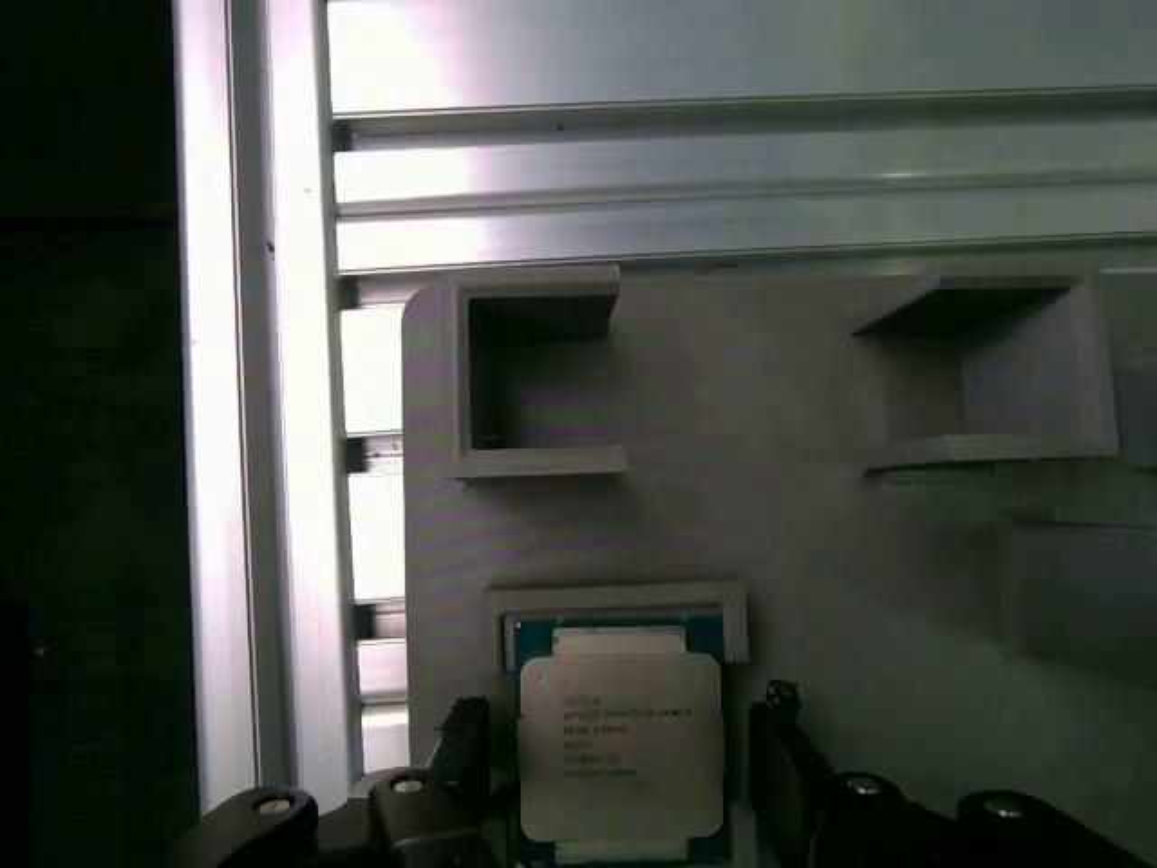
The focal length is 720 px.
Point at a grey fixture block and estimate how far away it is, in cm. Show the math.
Location: (995, 362)
Endpoints: (882, 372), (1109, 357)
Span in pixels = sqrt((1109 - 882)^2 + (372 - 357)^2) = 227 px
Actual span ≈ 4.7 cm
Depth = focal length * actual span / span in pixels = 720 * 4.7 / 227 = 14.9 cm
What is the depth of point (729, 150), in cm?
18.3
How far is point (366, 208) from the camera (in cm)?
17.8
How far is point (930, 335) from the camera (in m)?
0.174
